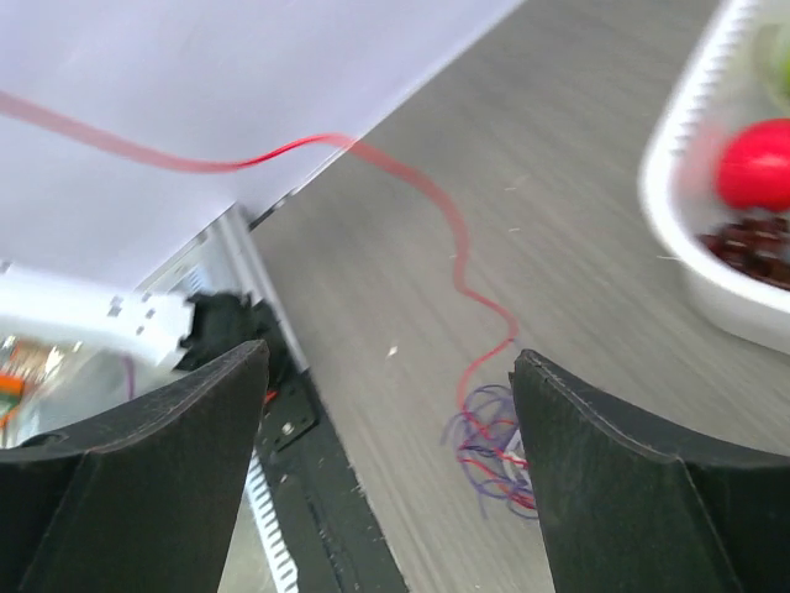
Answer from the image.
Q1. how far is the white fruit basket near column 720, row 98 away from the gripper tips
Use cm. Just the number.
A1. 37.1

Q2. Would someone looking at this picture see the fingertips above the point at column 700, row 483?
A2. yes

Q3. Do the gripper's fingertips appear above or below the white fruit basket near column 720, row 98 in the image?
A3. below

